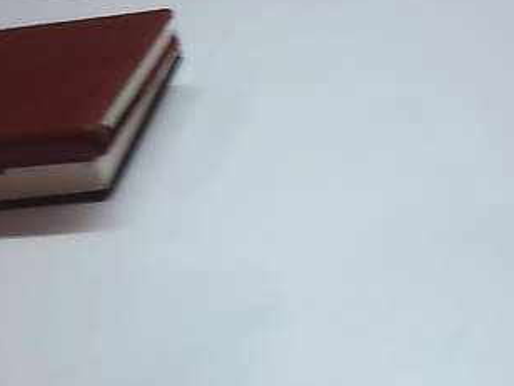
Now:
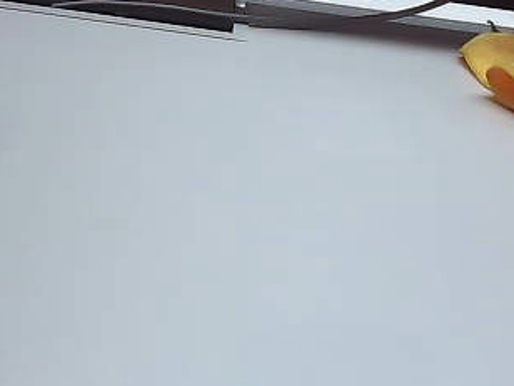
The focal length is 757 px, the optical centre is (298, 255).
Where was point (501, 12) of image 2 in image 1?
out of view
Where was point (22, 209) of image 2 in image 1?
[272, 151]
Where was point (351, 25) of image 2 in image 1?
out of view
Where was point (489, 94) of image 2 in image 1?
out of view
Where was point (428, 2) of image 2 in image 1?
out of view
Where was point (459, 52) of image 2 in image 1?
out of view
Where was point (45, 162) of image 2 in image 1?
[286, 103]
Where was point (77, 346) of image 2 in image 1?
[344, 270]
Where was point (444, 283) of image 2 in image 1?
out of view
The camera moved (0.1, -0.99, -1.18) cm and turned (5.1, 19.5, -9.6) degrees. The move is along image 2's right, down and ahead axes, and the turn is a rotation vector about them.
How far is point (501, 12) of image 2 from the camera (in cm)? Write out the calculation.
In image 1: out of view, so can't triangulate
Depth: about 79.0 cm
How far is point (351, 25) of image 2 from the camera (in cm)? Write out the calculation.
In image 1: out of view, so can't triangulate
Depth: about 76.8 cm
